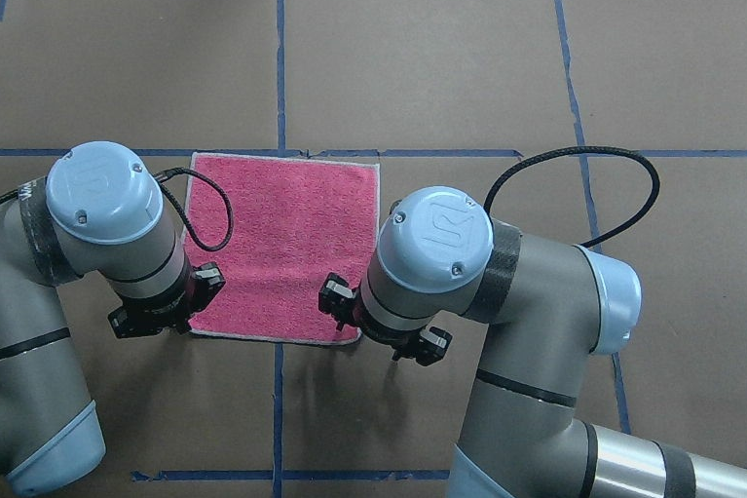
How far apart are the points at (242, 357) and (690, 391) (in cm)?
52.5
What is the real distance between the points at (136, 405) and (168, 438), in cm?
5.3
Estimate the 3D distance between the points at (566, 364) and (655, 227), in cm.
46.3
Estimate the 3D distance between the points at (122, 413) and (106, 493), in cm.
8.7
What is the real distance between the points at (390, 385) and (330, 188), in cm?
25.8
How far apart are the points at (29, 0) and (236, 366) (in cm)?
60.9
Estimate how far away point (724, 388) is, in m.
0.79
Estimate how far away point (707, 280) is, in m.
0.84
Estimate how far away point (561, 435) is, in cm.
49.3
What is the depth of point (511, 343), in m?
0.50
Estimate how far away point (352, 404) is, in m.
0.79
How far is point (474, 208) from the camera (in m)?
0.49
